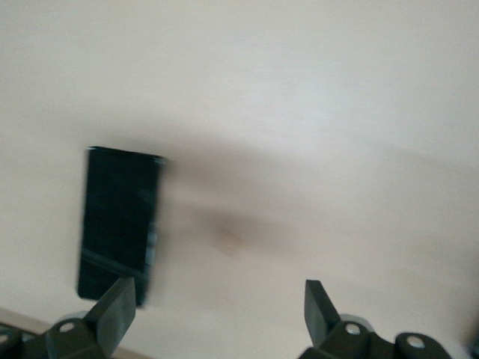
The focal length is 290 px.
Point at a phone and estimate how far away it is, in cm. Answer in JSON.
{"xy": [118, 239], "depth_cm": 27.6}
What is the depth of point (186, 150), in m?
0.277
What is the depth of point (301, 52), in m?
0.260
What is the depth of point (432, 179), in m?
0.280
